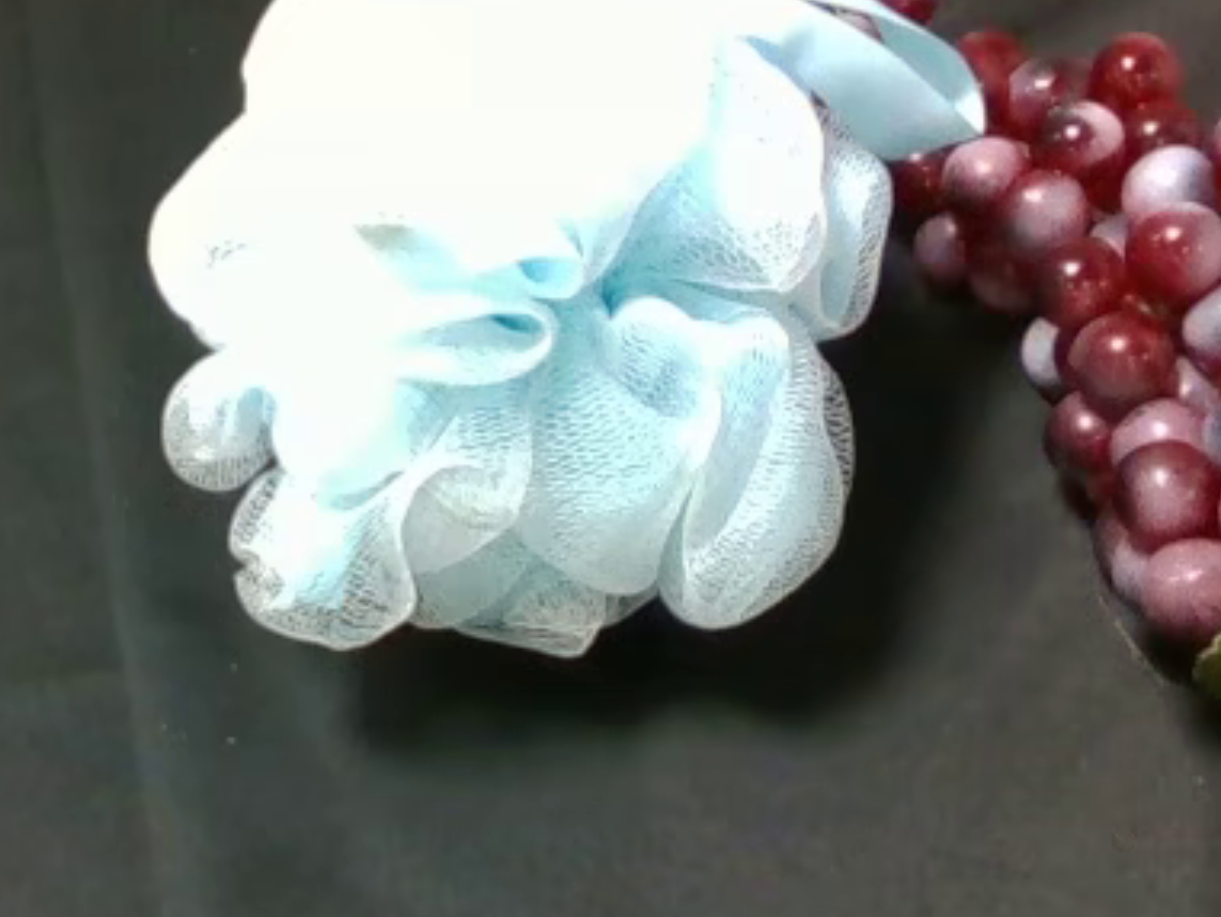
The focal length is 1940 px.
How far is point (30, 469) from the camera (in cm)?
41.9
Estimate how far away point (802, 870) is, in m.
0.37
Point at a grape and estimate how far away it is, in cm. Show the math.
Pixel: (1171, 283)
Opposite edges: (1153, 213), (1206, 293)
Span in pixels = sqrt((1206 - 1153)^2 + (293 - 213)^2) = 96 px
Actual span ≈ 1.8 cm
Depth = focal length * actual span / span in pixels = 1940 * 1.8 / 96 = 36.4 cm
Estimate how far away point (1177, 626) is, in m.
0.35
